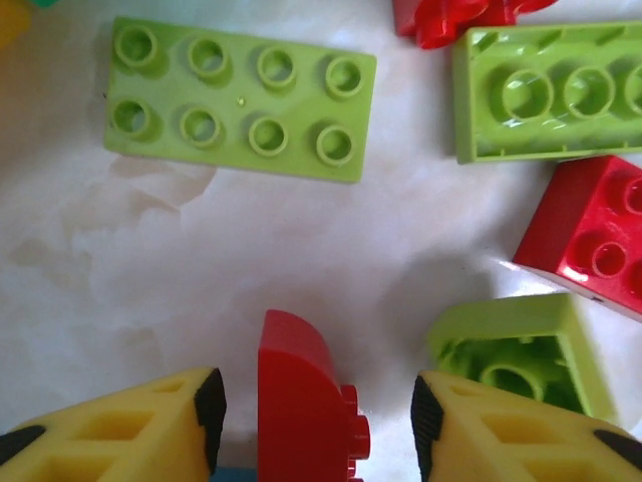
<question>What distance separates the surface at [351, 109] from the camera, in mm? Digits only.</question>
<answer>96</answer>
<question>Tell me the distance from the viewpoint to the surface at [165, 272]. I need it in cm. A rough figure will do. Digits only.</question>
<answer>11</answer>
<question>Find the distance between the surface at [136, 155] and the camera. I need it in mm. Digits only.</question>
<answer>99</answer>
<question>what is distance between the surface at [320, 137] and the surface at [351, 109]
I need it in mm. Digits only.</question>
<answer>12</answer>
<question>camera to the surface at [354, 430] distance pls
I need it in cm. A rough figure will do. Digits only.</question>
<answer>9</answer>
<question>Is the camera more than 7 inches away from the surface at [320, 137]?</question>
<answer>no</answer>
